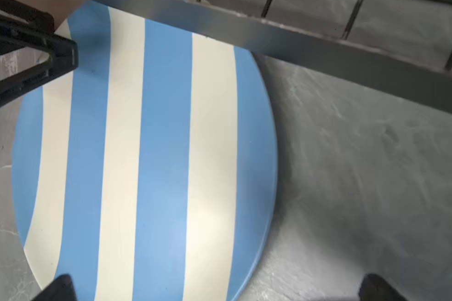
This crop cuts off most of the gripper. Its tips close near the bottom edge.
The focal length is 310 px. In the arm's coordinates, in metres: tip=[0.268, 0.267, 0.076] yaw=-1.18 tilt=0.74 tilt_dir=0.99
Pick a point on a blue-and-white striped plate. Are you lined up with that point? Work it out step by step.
Blue-and-white striped plate: at (146, 142)
Where the gripper would land if it went straight down: (280, 242)
Gap right in the image ~ -0.085 m
Gap up in the image ~ 0.047 m
Image right, in the arm's axes = (cos(yaw), sin(yaw)) = (cos(-1.18), sin(-1.18)) = (0.381, -0.925)
Image up, in the arm's axes = (-sin(yaw), cos(yaw)) = (0.925, 0.381)
Move = gap right * image right + gap up * image up = -0.085 * (0.381, -0.925) + 0.047 * (0.925, 0.381) = (0.011, 0.097) m
New position = tip + move = (0.268, 0.267) + (0.011, 0.097) = (0.279, 0.364) m
Distance to move = sqrt(0.011**2 + 0.097**2) = 0.098 m
Lined up (within 0.02 m)? 0.098 >= 0.02, so no
